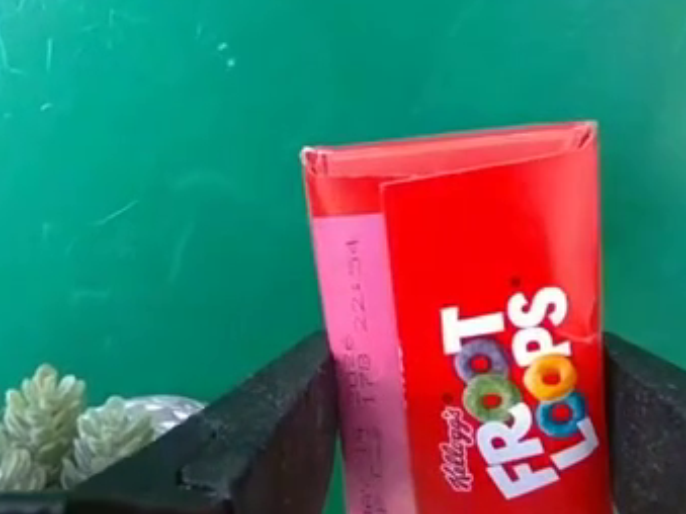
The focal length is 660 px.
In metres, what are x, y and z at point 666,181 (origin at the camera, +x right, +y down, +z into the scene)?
(0.098, -0.023, 0.190)

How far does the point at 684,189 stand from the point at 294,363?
5.95 inches

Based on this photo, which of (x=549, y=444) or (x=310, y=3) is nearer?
(x=549, y=444)

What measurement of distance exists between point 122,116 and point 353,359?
0.537ft

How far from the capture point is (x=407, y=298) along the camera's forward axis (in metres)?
0.09

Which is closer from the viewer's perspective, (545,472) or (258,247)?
(545,472)

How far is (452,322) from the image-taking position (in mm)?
90

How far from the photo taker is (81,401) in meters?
0.16

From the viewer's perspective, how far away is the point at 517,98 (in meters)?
0.20

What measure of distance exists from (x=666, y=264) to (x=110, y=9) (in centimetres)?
19.8

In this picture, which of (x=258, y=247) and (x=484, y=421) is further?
(x=258, y=247)

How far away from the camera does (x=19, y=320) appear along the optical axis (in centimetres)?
25.0

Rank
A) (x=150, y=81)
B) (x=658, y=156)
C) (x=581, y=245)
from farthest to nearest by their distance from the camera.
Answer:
1. (x=150, y=81)
2. (x=658, y=156)
3. (x=581, y=245)

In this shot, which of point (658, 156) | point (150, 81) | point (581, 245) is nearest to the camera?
point (581, 245)

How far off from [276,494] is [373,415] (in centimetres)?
2.9

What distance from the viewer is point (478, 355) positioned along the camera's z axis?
0.295 feet

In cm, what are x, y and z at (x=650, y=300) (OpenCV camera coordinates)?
(9.6, 1.4, 19.7)

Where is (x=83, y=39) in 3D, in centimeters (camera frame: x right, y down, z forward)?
(-8.6, -7.3, 22.6)

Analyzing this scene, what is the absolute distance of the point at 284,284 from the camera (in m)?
0.22

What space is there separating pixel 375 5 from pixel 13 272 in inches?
6.28

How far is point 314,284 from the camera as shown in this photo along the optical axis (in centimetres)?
22.2

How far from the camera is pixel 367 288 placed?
9.3 cm

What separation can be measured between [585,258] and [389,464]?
1.63 inches
